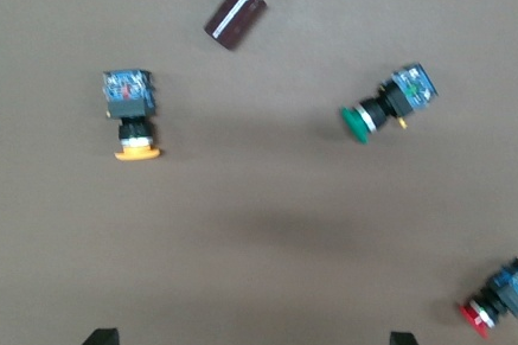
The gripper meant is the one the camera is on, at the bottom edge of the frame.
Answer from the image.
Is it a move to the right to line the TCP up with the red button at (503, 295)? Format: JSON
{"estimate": true}
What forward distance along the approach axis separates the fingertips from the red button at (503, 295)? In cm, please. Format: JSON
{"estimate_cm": 25.8}
